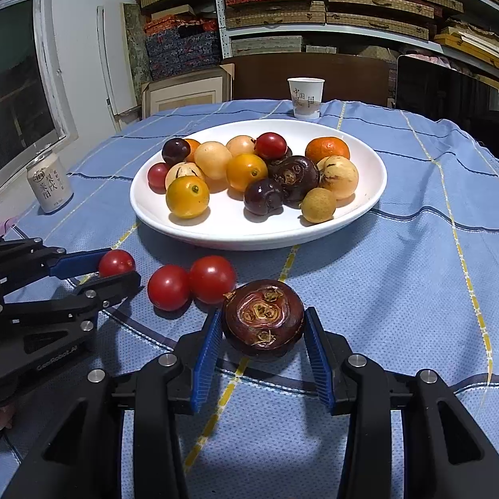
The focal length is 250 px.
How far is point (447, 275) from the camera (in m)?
0.154
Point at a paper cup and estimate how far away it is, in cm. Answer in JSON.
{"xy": [305, 89], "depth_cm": 39.3}
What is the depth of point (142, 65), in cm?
117.1
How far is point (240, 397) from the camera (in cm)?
11.6
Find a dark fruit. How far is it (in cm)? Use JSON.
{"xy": [263, 313], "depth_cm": 11.2}
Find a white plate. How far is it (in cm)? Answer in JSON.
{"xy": [225, 227], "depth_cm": 20.2}
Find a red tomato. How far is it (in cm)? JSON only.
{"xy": [212, 275], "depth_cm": 14.7}
